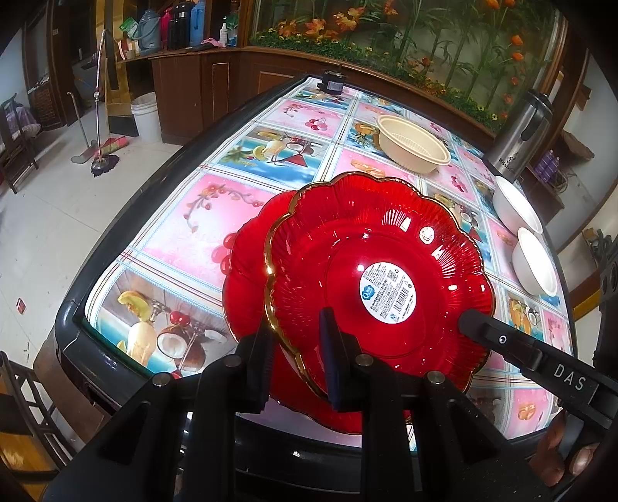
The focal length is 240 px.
Please estimate how far the fruit-print table seen at (247, 162) lies from point (111, 176). Give it in metres.
1.613

If I'm looking through this camera, how far away is the gilt-rimmed red plate seen at (386, 239) (metres)?
0.167

The fruit-print table seen at (247, 162) — depth (metres)?
0.286

Which of point (353, 145) and point (478, 269) is at the greater distance from the camera?
point (353, 145)

What is the depth value of point (168, 108) (metres)?
1.238

is the camera less than 0.3 m away from point (387, 349)
yes

